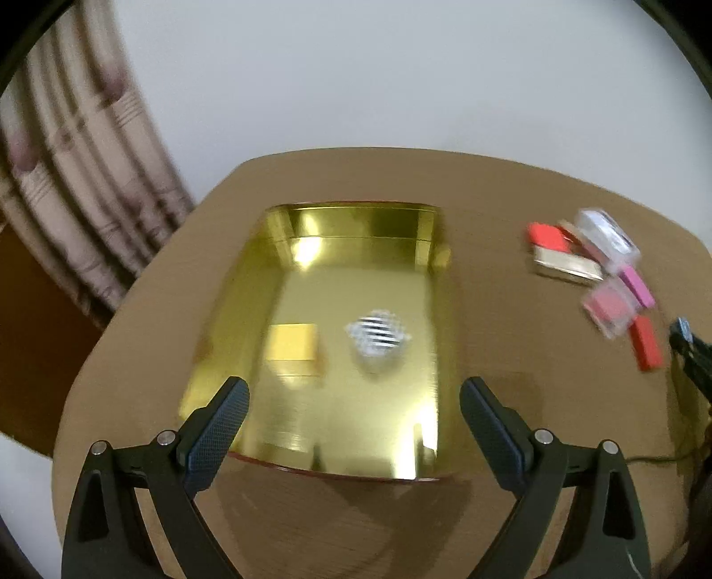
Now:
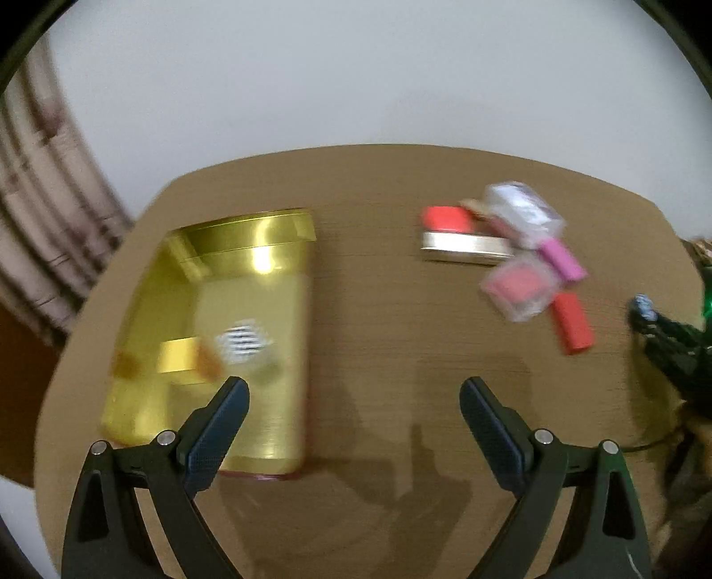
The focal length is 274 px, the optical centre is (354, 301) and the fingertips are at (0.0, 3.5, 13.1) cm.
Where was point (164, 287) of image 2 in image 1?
[257, 267]
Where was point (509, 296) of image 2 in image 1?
[603, 316]
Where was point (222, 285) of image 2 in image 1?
[323, 273]
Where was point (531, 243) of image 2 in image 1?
[614, 269]
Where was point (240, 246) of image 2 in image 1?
[347, 234]
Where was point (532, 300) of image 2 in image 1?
[619, 321]
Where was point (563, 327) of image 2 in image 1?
[639, 347]
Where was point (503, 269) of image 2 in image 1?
[597, 290]
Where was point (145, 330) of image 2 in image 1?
[234, 312]
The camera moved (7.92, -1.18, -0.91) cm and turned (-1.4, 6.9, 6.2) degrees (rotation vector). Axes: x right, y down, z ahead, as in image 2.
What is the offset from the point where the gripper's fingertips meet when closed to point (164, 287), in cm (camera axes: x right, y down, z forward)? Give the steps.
In image 1: (257, 267)
Lens distortion: too large to triangulate
Depth by eye ≈ 23.9 cm
Right of the camera ≈ -20.1 cm
Down from the camera ≈ -1.6 cm
Offset = (right, down, depth) − fingertips = (-20.1, -1.6, 23.9) − (0.0, 3.5, 13.1) = (-20.1, -5.1, 10.8) cm
Between the fingers? no
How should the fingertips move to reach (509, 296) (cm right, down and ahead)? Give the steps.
In image 1: (603, 316)
Lens distortion: too large to triangulate
Depth by eye ≈ 22.5 cm
Right of the camera ≈ 14.4 cm
Down from the camera ≈ -0.5 cm
Offset = (right, down, depth) − fingertips = (14.4, -0.5, 22.5) − (0.0, 3.5, 13.1) = (14.4, -4.0, 9.4) cm
Between the fingers? no
